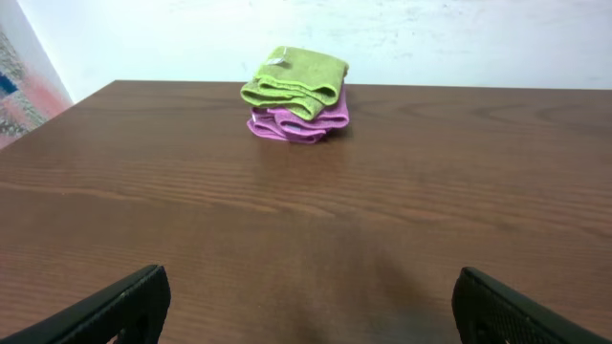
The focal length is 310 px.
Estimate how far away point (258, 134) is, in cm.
44.6
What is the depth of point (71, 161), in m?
0.430
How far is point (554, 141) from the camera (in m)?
0.416
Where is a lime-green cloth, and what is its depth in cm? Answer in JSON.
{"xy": [296, 84], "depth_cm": 38.9}
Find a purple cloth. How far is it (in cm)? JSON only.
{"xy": [274, 124], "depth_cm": 42.8}
